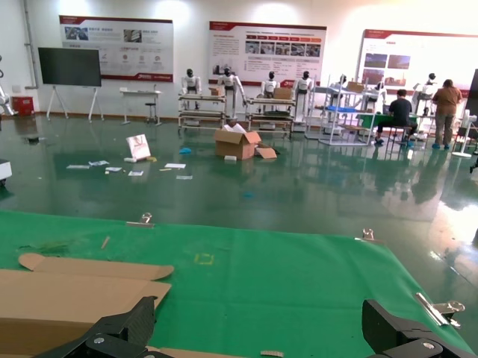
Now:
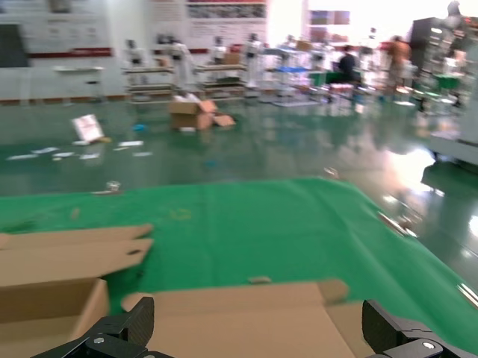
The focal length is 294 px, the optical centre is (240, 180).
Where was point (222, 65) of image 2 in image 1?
[271, 98]
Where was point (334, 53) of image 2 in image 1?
[386, 96]
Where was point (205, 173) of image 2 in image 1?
[241, 204]
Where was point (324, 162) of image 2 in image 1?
[366, 207]
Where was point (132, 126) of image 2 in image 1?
[179, 148]
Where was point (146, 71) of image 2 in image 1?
[198, 99]
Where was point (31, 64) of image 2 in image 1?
[103, 84]
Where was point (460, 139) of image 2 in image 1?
out of view
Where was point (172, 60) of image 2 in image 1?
[225, 90]
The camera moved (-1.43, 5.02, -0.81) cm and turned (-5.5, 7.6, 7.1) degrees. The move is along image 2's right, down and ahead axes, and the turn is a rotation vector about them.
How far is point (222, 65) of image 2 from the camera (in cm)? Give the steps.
Same point in image 1: (271, 98)
Lens distortion: small
With the camera's turn undone = (271, 98) rotated by (5.5, -7.6, -7.1) degrees = (220, 66)
Parallax in x = 220 - 222 = -2 px, too small to triangulate
Depth ≈ 607.9 cm
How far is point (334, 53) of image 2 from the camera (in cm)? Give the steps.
Same point in image 1: (386, 96)
Lens distortion: small
With the camera's turn undone = (386, 96) rotated by (5.5, -7.6, -7.1) degrees = (332, 55)
Parallax in x = 332 - 334 = -2 px, too small to triangulate
Depth ≈ 628.9 cm
